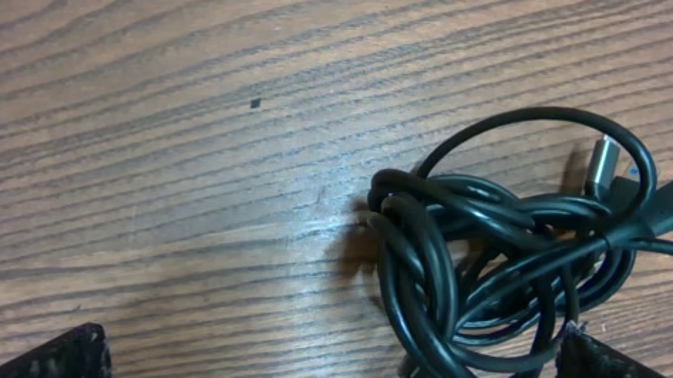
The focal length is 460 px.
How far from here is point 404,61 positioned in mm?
213

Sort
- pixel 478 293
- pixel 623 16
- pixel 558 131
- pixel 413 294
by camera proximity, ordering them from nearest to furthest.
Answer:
1. pixel 413 294
2. pixel 478 293
3. pixel 558 131
4. pixel 623 16

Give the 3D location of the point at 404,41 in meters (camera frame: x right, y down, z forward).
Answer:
(0.032, -0.069, 0.216)

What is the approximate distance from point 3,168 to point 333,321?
0.140m

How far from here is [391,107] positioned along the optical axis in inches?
8.13

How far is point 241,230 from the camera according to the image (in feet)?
0.603

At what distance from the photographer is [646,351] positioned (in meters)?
0.197

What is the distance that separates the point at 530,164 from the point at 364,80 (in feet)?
0.277

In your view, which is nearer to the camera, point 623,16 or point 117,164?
point 117,164

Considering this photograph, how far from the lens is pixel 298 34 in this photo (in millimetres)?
208

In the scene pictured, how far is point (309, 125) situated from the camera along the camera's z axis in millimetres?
198

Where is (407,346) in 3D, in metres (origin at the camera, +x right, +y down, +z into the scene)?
(0.018, 0.041, 0.120)

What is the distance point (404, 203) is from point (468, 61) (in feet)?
0.373

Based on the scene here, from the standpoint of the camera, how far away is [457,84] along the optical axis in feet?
0.703

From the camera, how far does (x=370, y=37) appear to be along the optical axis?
213 mm

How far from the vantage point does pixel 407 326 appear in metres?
0.120

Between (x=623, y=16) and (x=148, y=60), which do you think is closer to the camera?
(x=148, y=60)

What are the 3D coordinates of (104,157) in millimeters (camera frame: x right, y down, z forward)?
(-92, -13, 183)

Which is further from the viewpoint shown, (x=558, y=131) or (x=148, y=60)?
(x=558, y=131)

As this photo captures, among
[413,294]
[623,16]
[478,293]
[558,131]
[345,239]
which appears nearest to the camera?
[413,294]

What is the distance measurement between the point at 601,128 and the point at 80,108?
0.192m

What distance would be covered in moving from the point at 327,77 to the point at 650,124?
0.162 metres

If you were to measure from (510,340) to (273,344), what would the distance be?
9.6 centimetres
